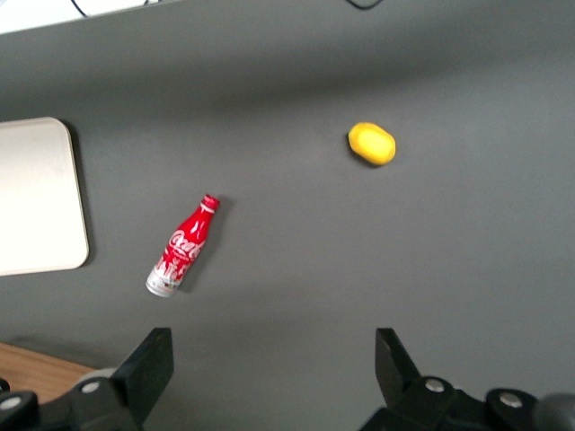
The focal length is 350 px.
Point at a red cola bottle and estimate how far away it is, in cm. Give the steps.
Location: (185, 247)
Opposite edges: (154, 294), (215, 197)
Size in pixels = sqrt((215 - 154)**2 + (294 - 197)**2) = 115 px
True size ~ 19.6 cm
Distance from the camera = focal length * true size / size in pixels = 350 * 19.6 / 115 = 59.7 cm
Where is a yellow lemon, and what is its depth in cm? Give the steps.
Location: (371, 143)
Opposite edges: (350, 129), (394, 157)
Size in pixels = sqrt((394 - 350)**2 + (157 - 129)**2) = 52 px
True size ~ 8.0 cm
Distance from the camera = focal length * true size / size in pixels = 350 * 8.0 / 52 = 53.8 cm
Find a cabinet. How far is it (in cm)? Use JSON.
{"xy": [37, 377], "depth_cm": 59.9}
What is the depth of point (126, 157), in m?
0.599
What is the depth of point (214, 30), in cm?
57.4
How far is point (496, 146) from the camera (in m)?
0.559
